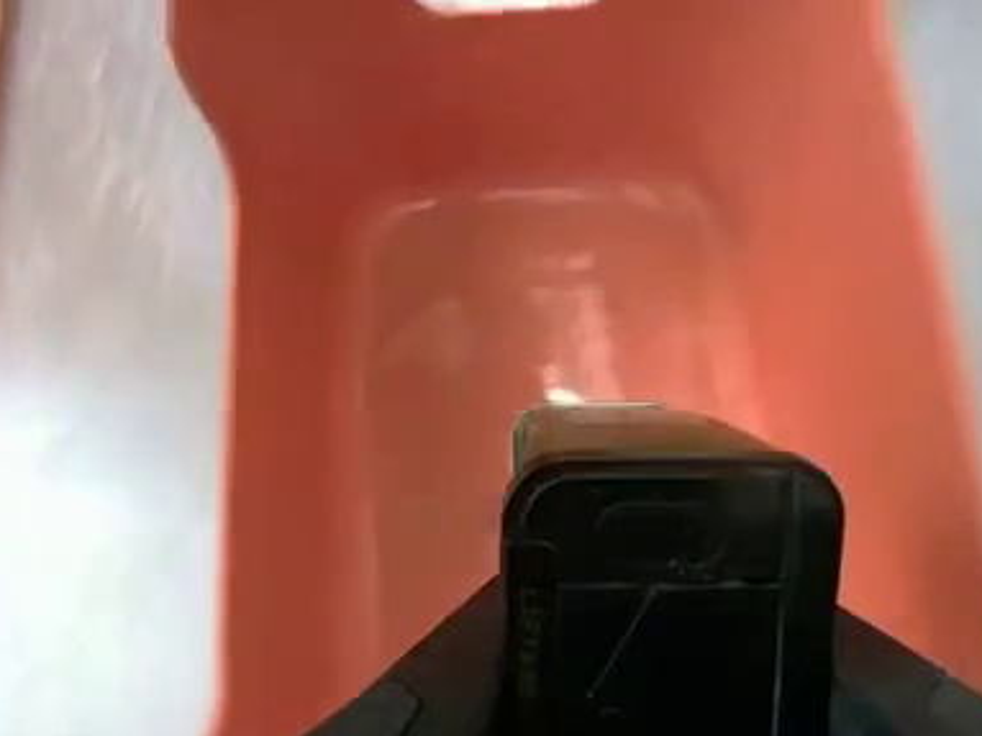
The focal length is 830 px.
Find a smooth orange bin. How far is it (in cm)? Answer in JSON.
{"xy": [583, 203], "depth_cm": 32.6}
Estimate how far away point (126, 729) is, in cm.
27.8
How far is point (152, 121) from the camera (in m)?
0.343
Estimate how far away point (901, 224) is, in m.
0.206
